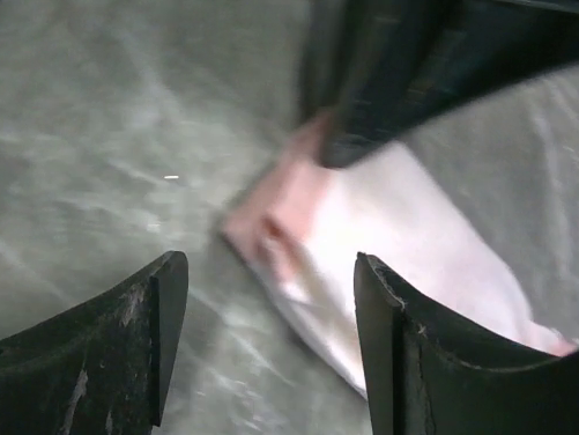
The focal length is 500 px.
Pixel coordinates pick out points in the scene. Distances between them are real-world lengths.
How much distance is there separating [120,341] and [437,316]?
0.198 feet

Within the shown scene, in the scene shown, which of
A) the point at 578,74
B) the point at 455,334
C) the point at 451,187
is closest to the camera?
the point at 455,334

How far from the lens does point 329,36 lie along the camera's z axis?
205 mm

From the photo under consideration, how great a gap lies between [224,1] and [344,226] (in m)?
0.09

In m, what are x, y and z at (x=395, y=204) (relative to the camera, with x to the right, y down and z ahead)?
(0.042, -0.005, 0.199)

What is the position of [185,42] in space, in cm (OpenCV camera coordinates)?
(-3.6, -6.0, 17.0)

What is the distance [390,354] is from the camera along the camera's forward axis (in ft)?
0.31

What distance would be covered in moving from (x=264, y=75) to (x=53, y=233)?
0.303ft

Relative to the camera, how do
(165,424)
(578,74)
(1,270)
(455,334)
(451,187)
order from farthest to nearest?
1. (578,74)
2. (451,187)
3. (165,424)
4. (1,270)
5. (455,334)

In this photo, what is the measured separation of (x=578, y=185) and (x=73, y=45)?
11.66 inches

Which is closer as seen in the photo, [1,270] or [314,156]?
[1,270]

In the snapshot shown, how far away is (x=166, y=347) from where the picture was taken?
127 mm

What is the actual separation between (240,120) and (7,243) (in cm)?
8.5

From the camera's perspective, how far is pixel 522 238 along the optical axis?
27.7cm

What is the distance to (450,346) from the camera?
0.08 m

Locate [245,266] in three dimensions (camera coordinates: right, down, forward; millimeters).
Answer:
(-16, 17, 181)

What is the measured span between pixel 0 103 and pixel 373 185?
5.08 inches

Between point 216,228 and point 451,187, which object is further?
point 451,187

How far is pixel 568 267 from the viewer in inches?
11.87

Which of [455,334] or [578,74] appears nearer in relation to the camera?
[455,334]

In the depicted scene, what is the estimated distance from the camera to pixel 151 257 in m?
0.16

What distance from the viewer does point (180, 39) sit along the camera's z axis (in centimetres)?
16.9

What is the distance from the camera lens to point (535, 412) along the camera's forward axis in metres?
0.05
